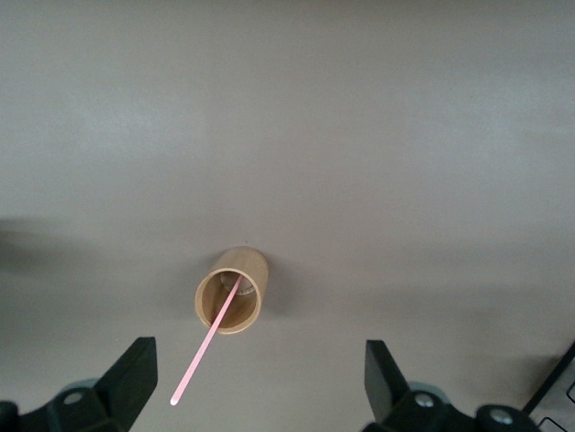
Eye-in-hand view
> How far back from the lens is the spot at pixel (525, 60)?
Approximately 48.8 cm
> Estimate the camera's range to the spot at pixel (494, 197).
Approximately 51.5 cm
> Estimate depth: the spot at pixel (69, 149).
Approximately 51.6 cm
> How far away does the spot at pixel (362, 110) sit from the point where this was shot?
Approximately 50.1 cm
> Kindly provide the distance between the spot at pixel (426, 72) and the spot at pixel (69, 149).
Approximately 52.5 cm
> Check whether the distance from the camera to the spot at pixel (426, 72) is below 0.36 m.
No
